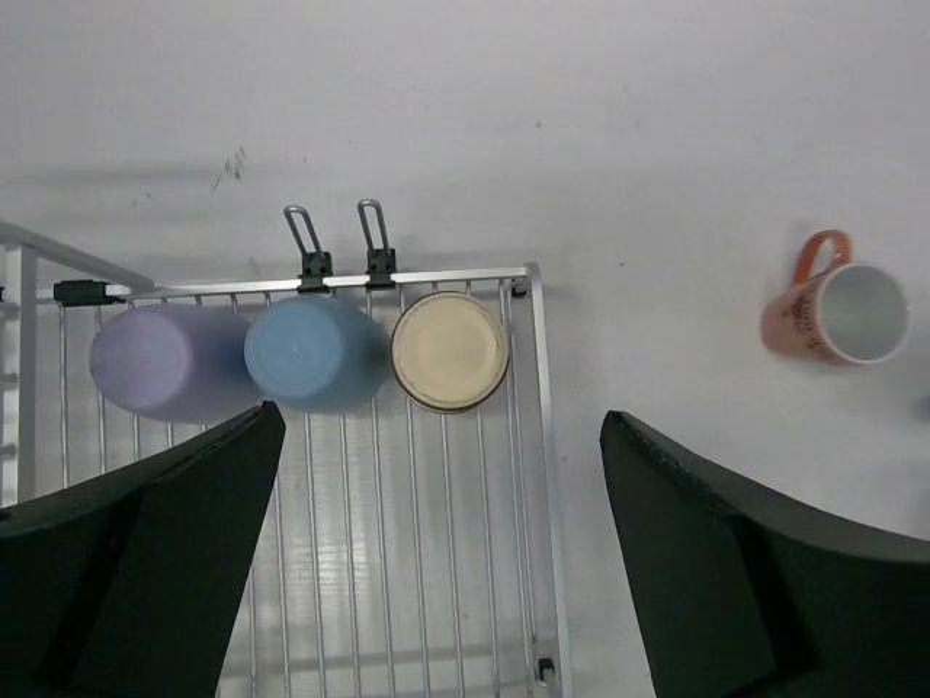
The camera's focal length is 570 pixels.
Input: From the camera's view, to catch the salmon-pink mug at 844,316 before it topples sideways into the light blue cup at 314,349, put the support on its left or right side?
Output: Left
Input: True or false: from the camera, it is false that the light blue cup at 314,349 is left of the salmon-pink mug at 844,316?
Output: False
